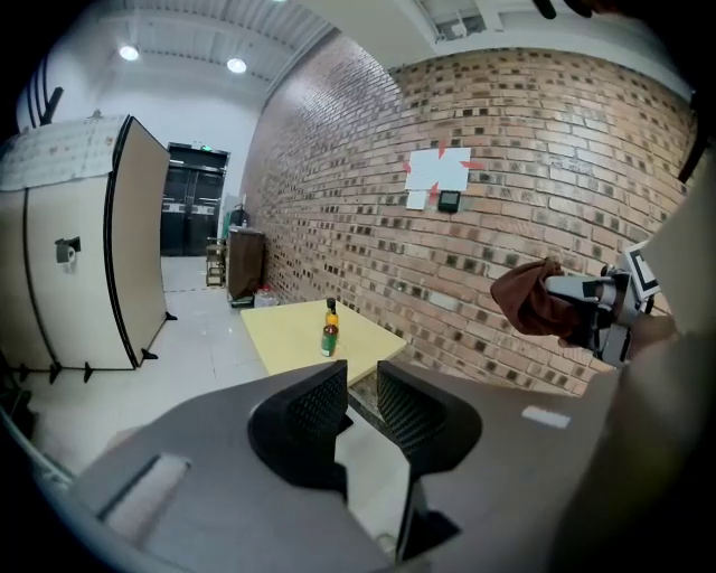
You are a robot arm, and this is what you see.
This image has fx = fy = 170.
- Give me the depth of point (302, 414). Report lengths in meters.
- About 0.06 meters from the camera.
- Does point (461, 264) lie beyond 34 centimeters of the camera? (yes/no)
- Yes.
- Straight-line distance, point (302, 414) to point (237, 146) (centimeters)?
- Looks like 612 centimeters.
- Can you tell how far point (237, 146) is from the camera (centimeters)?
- Around 331 centimeters.
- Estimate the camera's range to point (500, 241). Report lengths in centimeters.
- Close to 52 centimeters.
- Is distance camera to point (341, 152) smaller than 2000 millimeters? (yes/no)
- Yes.
